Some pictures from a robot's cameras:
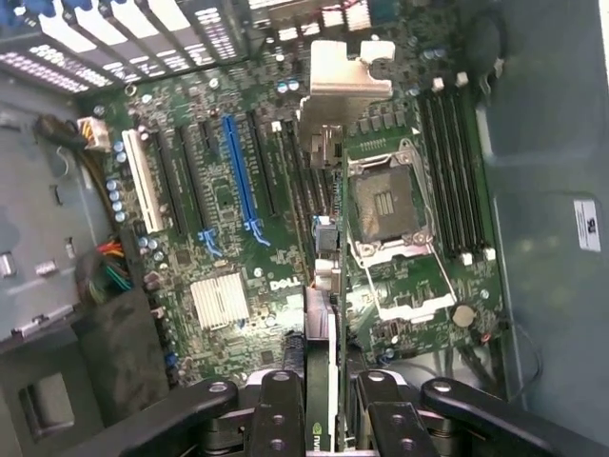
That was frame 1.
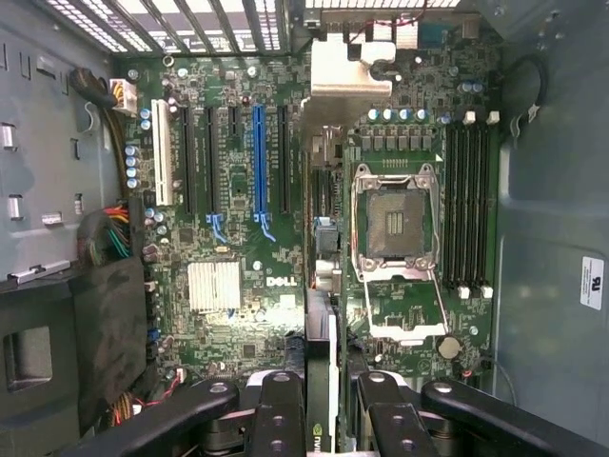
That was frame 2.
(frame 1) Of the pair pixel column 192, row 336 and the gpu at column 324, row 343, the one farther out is pixel column 192, row 336.
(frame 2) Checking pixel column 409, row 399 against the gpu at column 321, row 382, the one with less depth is pixel column 409, row 399.
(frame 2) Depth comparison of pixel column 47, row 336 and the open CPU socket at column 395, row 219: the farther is the open CPU socket at column 395, row 219.
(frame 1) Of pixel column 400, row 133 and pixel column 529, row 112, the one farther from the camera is pixel column 400, row 133.
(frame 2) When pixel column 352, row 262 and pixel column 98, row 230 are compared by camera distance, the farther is pixel column 352, row 262.
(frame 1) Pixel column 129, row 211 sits 13 inches from the camera.
